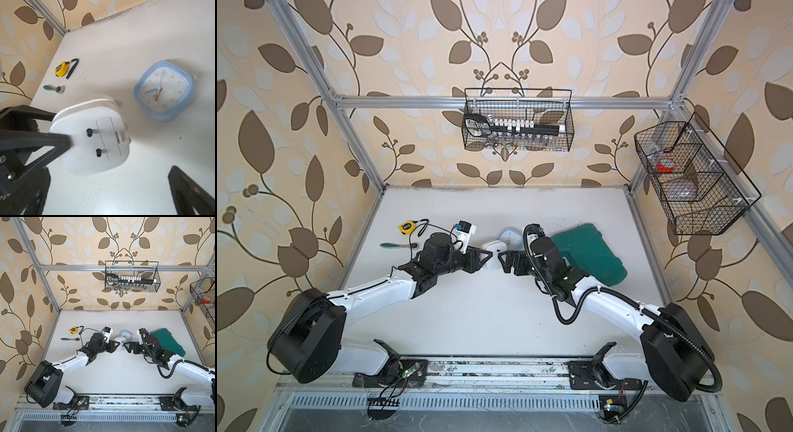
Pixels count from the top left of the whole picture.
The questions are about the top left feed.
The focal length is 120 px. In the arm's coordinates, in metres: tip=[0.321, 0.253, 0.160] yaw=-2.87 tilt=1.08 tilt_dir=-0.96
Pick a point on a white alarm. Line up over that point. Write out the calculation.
White alarm: at (90, 138)
Where the gripper would land: (152, 177)
Error right in the picture ≈ -0.032 m
Error up in the picture ≈ 0.035 m
Picture right, in the arm's axes = (cos(yaw), sin(yaw)) = (cos(-2.87), sin(-2.87)) = (-0.963, -0.268)
Picture up, in the arm's axes = (-sin(yaw), cos(yaw)) = (0.268, -0.963)
Move = error right * picture right + error up * picture up = -0.032 * (-0.963, -0.268) + 0.035 * (0.268, -0.963) = (0.040, -0.025) m
New position = tip + move = (0.321, 0.253) + (0.040, -0.025) = (0.361, 0.228) m
Length of the move = sqrt(0.040^2 + (-0.025)^2) = 0.047 m
Lined up before moving (within 0.02 m)? 0.047 >= 0.02, so no
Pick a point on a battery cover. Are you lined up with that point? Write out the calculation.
Battery cover: at (109, 138)
Where the gripper would land: (152, 177)
Error right in the picture ≈ -0.014 m
Error up in the picture ≈ 0.035 m
Picture right, in the arm's axes = (cos(yaw), sin(yaw)) = (cos(-2.87), sin(-2.87)) = (-0.963, -0.268)
Picture up, in the arm's axes = (-sin(yaw), cos(yaw)) = (0.268, -0.963)
Move = error right * picture right + error up * picture up = -0.014 * (-0.963, -0.268) + 0.035 * (0.268, -0.963) = (0.023, -0.030) m
New position = tip + move = (0.321, 0.253) + (0.023, -0.030) = (0.344, 0.223) m
Length of the move = sqrt(0.023^2 + (-0.030)^2) = 0.038 m
Lined up (within 0.02 m)? 0.038 >= 0.02, so no
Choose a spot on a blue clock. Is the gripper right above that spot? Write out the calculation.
Blue clock: at (163, 91)
Where the gripper would land: (152, 177)
Error right in the picture ≈ 0.050 m
Error up in the picture ≈ 0.126 m
Picture right, in the arm's axes = (cos(yaw), sin(yaw)) = (cos(-2.87), sin(-2.87)) = (-0.963, -0.268)
Picture up, in the arm's axes = (-sin(yaw), cos(yaw)) = (0.268, -0.963)
Move = error right * picture right + error up * picture up = 0.050 * (-0.963, -0.268) + 0.126 * (0.268, -0.963) = (-0.014, -0.135) m
New position = tip + move = (0.321, 0.253) + (-0.014, -0.135) = (0.307, 0.118) m
Length of the move = sqrt((-0.014)^2 + (-0.135)^2) = 0.136 m
Lined up (within 0.02 m)? 0.136 >= 0.02, so no
